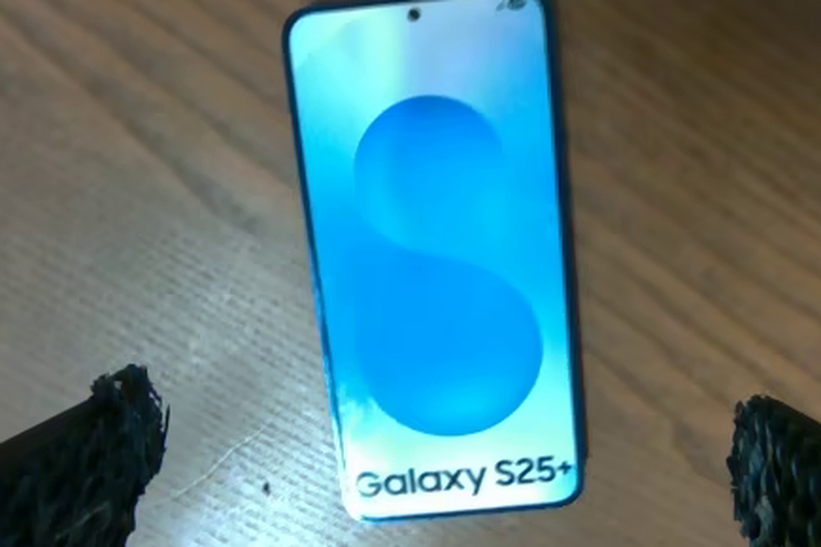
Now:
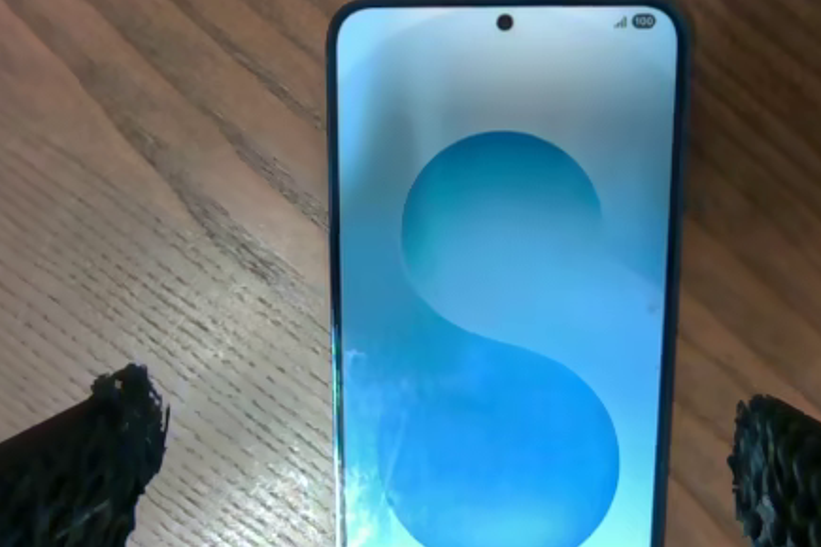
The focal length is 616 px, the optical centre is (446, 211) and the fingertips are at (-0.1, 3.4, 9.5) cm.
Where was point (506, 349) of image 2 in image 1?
[446, 263]
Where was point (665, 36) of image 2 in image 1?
[534, 14]
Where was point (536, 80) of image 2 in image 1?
[443, 55]
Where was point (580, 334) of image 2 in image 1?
[499, 246]
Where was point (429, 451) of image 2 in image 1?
[395, 348]
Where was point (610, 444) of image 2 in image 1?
[531, 328]
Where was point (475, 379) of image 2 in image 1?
[425, 289]
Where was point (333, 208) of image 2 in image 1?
[300, 171]
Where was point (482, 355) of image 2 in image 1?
[428, 268]
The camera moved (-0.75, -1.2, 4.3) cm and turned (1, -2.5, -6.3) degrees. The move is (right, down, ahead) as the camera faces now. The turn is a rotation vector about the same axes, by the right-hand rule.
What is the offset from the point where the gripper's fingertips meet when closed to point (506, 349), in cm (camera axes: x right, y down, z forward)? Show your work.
In image 1: (446, 263)
Lens distortion: small
With the camera's turn undone = (446, 263) rotated by (-1, 2.5, 6.3) degrees = (467, 275)
Parallax in y = 275 - 349 = -74 px
Pixels from centre = 275 - 211 = 64 px
Depth = (focal length * move down - pixels from centre * move ahead) / parallax = (616 * (-1.2) - 64 * 4.3) / (-74) = (-739.2 - 275.2) / (-74) = -1014.4 / (-74) = 13.7 cm
Right of the camera = (x - centre x) * depth / focal length = (506 - 446) * 13.7 / 616 = 1.3 cm
Down from the camera = (y - centre y) * depth / focal length = (349 - 211) * 13.7 / 616 = 3.1 cm
Offset = (right, down, depth) - fingertips = (1.3, 3.1, 13.7) - (-0.1, 3.4, 9.5) = (1.4, -0.3, 4.2) cm
If I closed now, would that point be between the fingertips? no
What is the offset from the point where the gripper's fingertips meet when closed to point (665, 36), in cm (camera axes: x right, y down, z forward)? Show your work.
In image 1: (534, 14)
Lens distortion: small
With the camera's turn undone = (534, 14) rotated by (-1, 2.5, 6.3) degrees = (582, 37)
Parallax in x = 582 - 665 = -83 px
Pixels from centre = 582 - 446 = 136 px
Depth = (focal length * move right - pixels from centre * move ahead) / parallax = (616 * (-0.75) - 136 * 4.3) / (-83) = (-462 - 584.8) / (-83) = -1046.8 / (-83) = 12.6 cm
Right of the camera = (x - centre x) * depth / focal length = (665 - 446) * 12.6 / 616 = 4.5 cm
Down from the camera = (y - centre y) * depth / focal length = (36 - 211) * 12.6 / 616 = -3.6 cm
Offset = (right, down, depth) - fingertips = (4.5, -3.6, 12.6) - (-0.1, 3.4, 9.5) = (4.6, -7.0, 3.1) cm
If I closed now, would that point be between the fingertips? no
